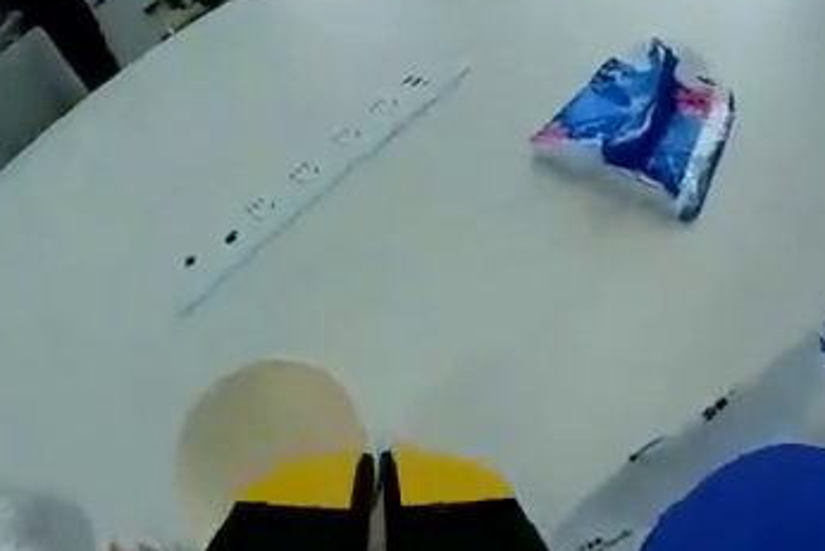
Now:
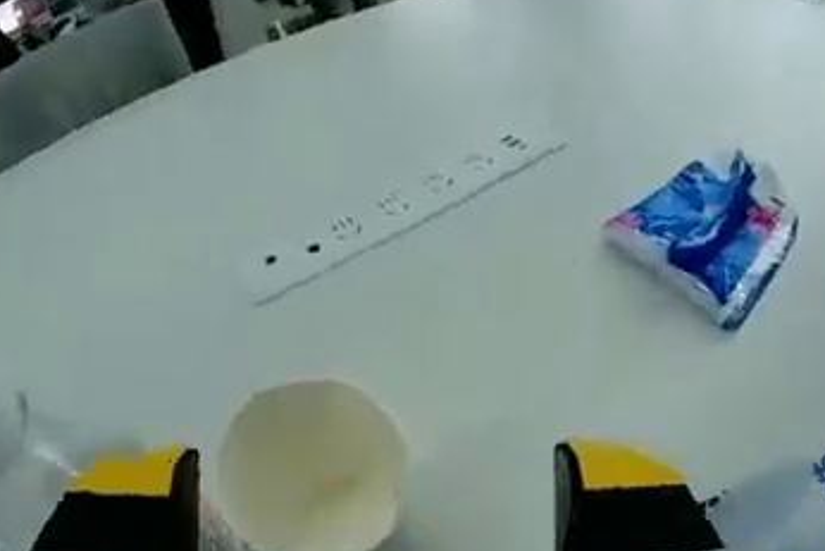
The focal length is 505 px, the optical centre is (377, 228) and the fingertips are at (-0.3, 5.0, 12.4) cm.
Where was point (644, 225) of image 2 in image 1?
[572, 132]
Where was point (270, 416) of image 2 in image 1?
[212, 416]
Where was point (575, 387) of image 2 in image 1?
[534, 315]
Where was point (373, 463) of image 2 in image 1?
[319, 438]
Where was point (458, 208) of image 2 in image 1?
[373, 159]
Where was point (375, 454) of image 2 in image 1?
[320, 427]
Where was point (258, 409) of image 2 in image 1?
[201, 412]
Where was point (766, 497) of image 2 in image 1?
[776, 386]
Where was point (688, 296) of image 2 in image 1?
[635, 194]
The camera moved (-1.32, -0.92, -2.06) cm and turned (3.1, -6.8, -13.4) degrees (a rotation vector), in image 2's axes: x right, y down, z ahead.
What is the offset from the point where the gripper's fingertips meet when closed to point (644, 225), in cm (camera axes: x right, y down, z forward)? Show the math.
Same point in image 1: (572, 132)
Lens distortion: too large to triangulate
Depth by eye: about 30.0 cm
Right of the camera: about 17.7 cm
Down from the camera: about -0.2 cm
From the fingertips = (right, down, depth) - fingertips = (17.7, -0.2, 30.0) - (-0.3, 5.0, 12.4) = (18.0, -5.2, 17.6) cm
Would closing now pinch that exact spot? no
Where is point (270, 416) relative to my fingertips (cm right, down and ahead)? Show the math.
Same point in image 1: (212, 416)
Lens distortion: too large to triangulate
Depth by eye: about 17.1 cm
Right of the camera: about -3.9 cm
Down from the camera: about 6.8 cm
From the fingertips = (right, down, depth) - fingertips = (-3.9, 6.8, 17.1) - (-0.3, 5.0, 12.4) = (-3.6, 1.8, 4.7) cm
Would closing now pinch that exact spot? no
